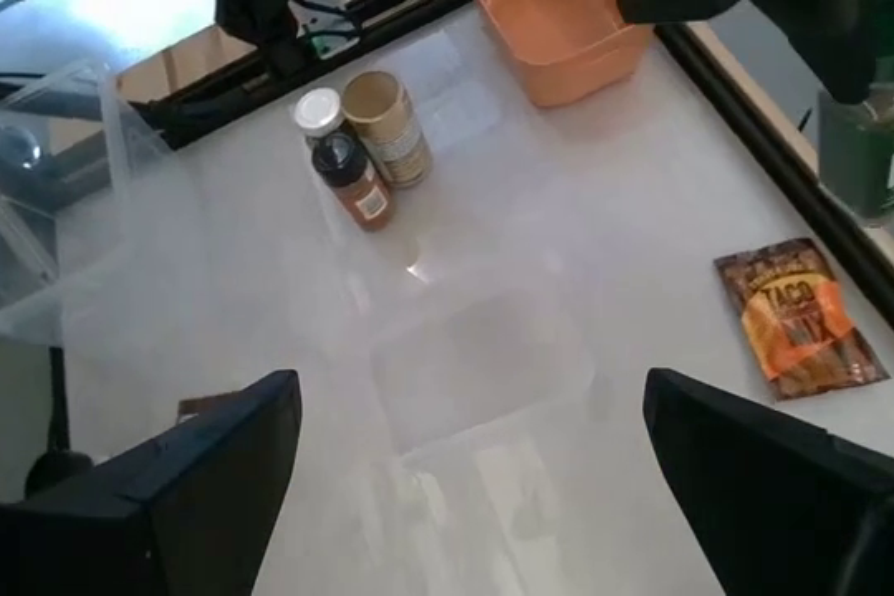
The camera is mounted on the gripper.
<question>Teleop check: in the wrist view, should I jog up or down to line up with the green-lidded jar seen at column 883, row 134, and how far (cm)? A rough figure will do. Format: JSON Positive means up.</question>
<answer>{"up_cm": 4}</answer>
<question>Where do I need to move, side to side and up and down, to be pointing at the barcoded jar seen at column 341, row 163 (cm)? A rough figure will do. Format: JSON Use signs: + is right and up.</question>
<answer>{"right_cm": -8, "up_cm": 0}</answer>
